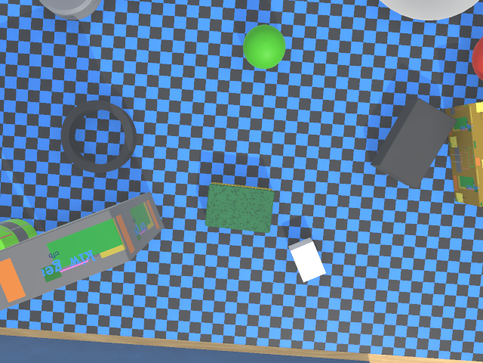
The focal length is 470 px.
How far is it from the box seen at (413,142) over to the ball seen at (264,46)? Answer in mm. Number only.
232
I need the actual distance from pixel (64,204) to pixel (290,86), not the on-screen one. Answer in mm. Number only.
361
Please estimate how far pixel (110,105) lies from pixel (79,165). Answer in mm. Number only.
92
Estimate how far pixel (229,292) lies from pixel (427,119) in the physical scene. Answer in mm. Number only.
359
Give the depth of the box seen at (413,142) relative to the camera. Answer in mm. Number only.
612
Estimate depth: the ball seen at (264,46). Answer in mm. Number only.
592
